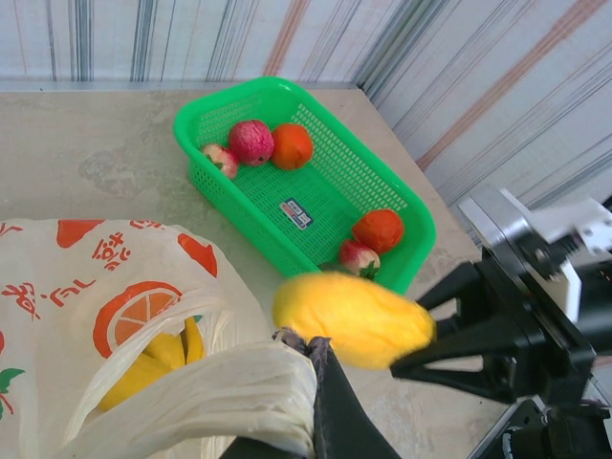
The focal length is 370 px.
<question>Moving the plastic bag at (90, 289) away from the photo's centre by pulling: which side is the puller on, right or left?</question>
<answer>left</answer>
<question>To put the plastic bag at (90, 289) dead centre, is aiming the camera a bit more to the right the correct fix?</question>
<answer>no</answer>
